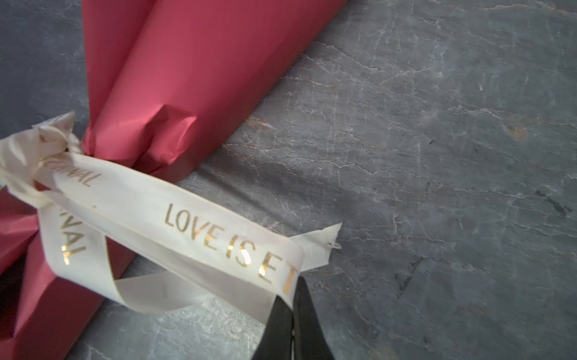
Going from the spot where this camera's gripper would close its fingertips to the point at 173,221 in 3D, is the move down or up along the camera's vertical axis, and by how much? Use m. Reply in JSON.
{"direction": "up", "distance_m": 0.030}

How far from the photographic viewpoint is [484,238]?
16.1 centimetres

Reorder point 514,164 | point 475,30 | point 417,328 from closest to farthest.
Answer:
point 417,328 → point 514,164 → point 475,30

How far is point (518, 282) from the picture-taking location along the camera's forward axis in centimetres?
15.3

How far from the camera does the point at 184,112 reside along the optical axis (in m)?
0.123

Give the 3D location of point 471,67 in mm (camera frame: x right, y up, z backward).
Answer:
(175, 97, -197)

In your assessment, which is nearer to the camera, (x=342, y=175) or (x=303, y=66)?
(x=342, y=175)

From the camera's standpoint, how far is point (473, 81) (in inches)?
7.61

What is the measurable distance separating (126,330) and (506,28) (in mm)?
429

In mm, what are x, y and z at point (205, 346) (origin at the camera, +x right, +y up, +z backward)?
(-63, -119, -148)

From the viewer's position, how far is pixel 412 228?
0.536ft

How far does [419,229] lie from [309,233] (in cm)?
8.8

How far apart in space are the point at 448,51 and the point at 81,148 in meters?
0.308

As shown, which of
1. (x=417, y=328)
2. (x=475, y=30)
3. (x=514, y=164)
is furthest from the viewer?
(x=475, y=30)

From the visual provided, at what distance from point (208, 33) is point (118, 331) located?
0.207 m

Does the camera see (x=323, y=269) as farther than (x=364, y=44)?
No

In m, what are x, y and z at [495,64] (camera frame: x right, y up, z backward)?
(0.199, 0.100, -0.197)

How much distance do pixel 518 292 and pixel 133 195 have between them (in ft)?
0.858

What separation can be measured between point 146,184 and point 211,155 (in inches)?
3.45

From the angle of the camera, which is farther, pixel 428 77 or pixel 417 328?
pixel 428 77

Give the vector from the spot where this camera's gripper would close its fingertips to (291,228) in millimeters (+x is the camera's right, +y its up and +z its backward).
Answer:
(1, 8, -71)

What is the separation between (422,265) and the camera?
15.7 centimetres

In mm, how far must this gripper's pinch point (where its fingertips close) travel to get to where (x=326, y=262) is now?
72

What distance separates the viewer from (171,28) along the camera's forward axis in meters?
0.112

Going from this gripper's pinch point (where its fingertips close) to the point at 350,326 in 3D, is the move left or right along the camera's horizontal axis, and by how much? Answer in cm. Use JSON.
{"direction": "right", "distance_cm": 4.4}

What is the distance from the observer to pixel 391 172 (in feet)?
0.572

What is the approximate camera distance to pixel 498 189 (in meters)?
0.169
